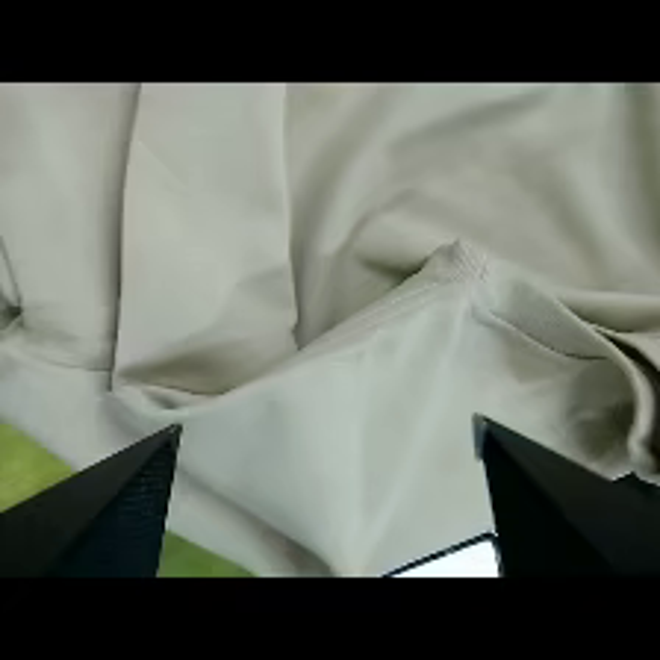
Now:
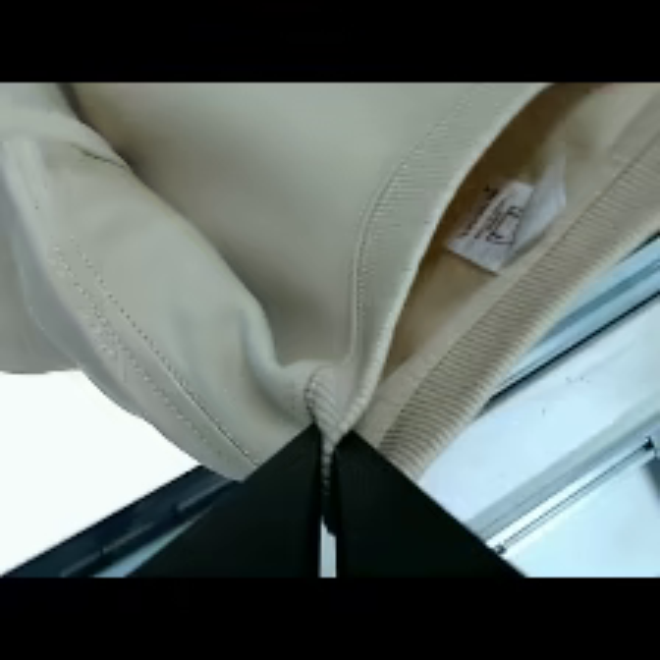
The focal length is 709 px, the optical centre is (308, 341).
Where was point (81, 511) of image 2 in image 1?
out of view
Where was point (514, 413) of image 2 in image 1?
out of view
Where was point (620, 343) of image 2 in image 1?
out of view
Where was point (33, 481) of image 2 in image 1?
out of view
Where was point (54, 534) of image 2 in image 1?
out of view
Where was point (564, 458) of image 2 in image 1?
out of view
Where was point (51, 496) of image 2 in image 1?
out of view
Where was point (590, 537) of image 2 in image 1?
out of view
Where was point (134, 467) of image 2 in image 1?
out of view
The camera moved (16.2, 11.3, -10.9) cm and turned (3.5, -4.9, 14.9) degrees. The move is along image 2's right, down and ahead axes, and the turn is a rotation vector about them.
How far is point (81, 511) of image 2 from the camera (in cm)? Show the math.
Match in image 1: out of view, so can't triangulate
Depth: about 43.0 cm
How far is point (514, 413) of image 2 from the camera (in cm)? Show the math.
Match in image 1: out of view, so can't triangulate
Depth: about 49.6 cm
